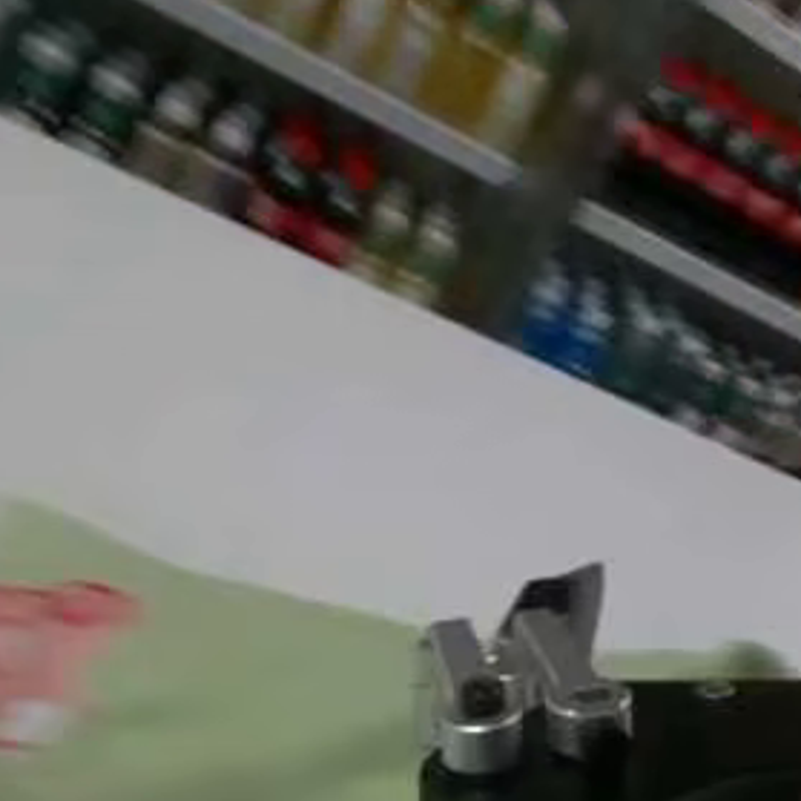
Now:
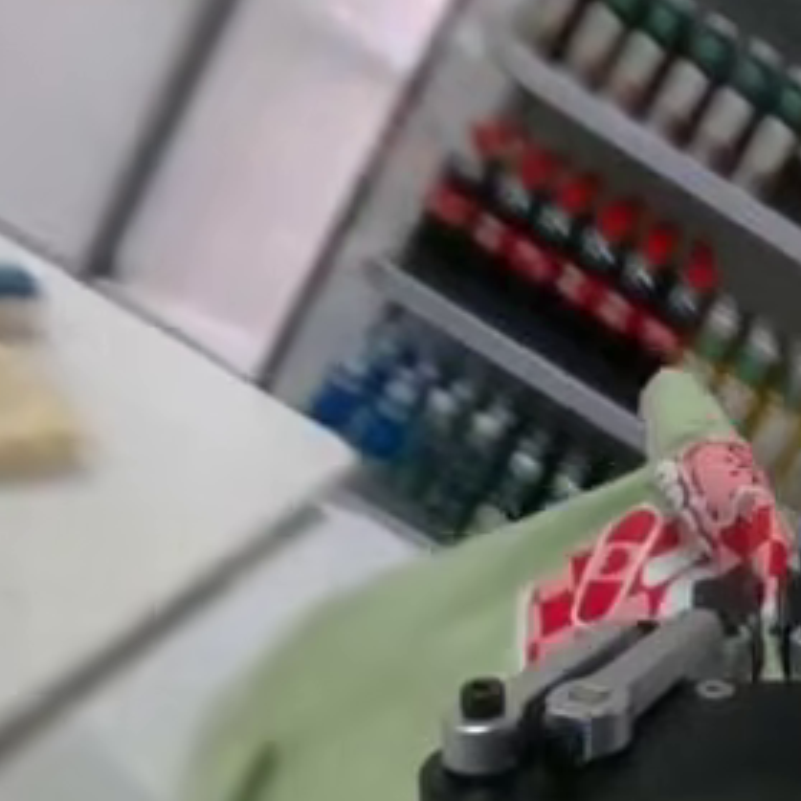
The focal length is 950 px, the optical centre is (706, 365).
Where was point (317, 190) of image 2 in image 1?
out of view
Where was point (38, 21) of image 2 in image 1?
out of view
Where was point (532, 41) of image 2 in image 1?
out of view
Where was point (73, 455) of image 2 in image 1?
out of view
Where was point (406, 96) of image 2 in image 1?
out of view
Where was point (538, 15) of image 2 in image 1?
out of view
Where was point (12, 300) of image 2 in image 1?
out of view
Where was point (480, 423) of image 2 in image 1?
out of view
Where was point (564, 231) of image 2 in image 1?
out of view
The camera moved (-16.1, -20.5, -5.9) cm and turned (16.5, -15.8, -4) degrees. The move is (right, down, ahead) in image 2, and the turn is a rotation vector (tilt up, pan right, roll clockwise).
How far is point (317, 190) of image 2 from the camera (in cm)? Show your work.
Same point in image 1: out of view, so can't triangulate
Depth ≈ 219.3 cm
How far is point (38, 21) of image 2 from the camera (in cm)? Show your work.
Same point in image 1: out of view, so can't triangulate
Depth ≈ 199.6 cm
